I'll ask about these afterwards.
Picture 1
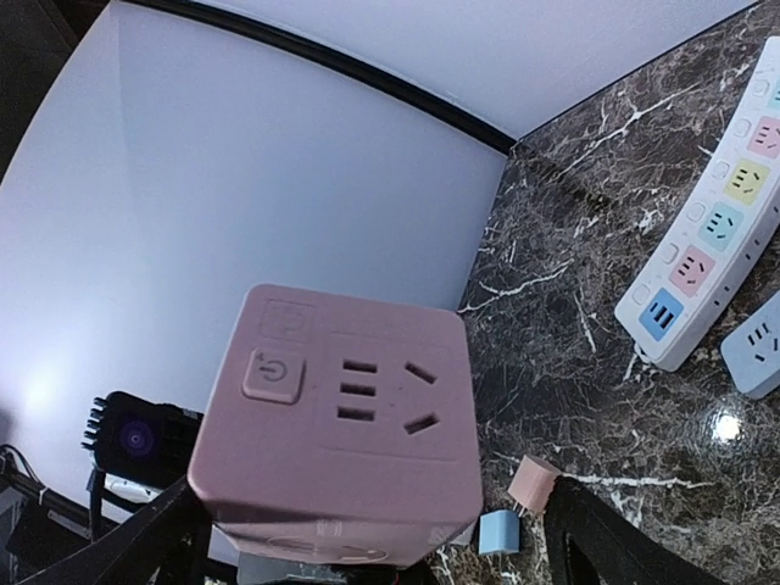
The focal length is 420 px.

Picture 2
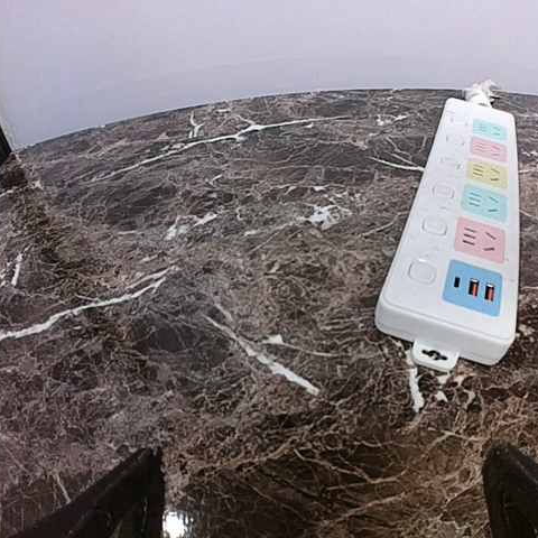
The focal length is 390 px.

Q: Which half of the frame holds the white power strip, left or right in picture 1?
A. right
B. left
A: A
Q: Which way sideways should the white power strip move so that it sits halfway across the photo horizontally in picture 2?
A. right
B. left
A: B
